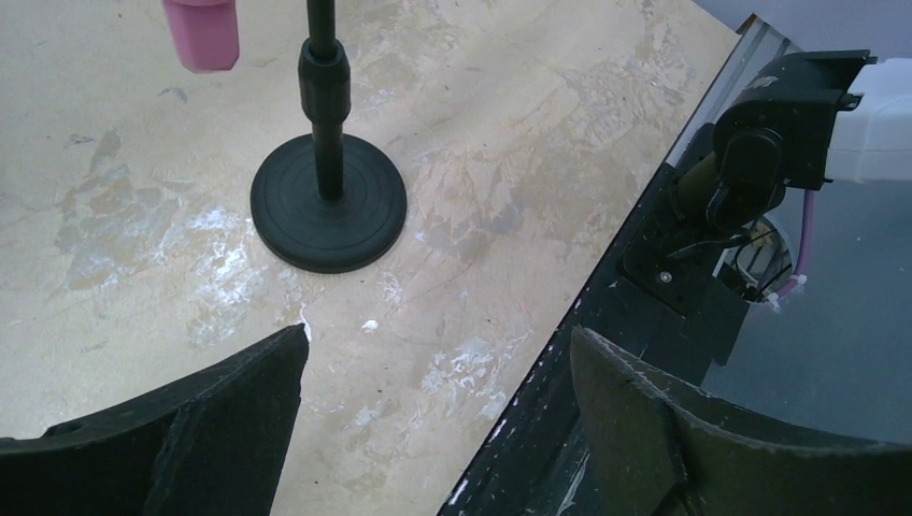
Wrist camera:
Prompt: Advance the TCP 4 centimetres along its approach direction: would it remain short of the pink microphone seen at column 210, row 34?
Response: yep

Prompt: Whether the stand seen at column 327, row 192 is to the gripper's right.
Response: nope

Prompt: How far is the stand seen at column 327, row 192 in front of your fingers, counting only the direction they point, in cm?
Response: 16.2 centimetres

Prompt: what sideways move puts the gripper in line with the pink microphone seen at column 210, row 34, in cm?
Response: left 7.1 centimetres

